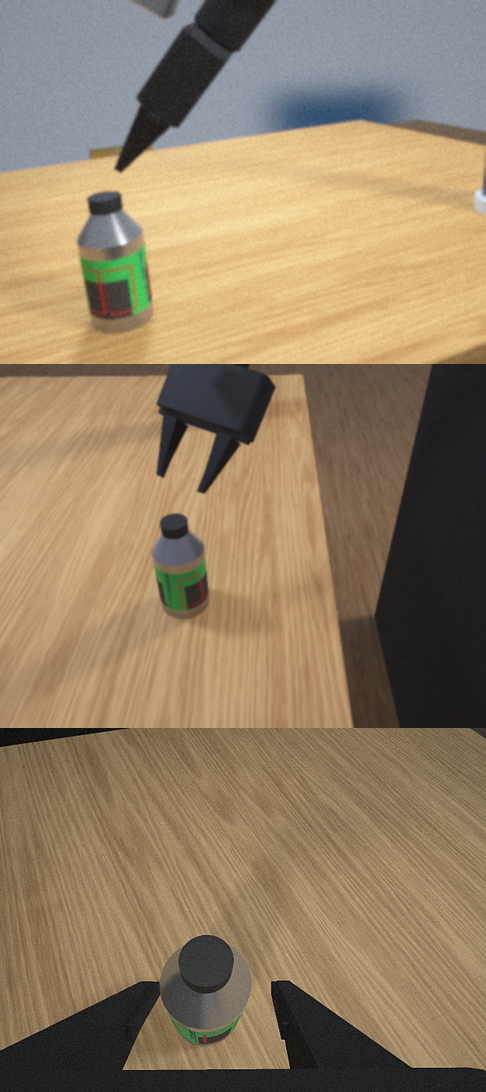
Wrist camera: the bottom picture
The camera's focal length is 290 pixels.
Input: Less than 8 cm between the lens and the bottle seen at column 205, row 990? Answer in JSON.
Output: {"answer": false}
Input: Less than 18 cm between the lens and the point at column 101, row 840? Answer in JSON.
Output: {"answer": false}
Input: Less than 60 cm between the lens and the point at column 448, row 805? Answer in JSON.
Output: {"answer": true}
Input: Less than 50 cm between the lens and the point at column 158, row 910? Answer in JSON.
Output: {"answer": true}
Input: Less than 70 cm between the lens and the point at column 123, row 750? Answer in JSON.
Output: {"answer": true}
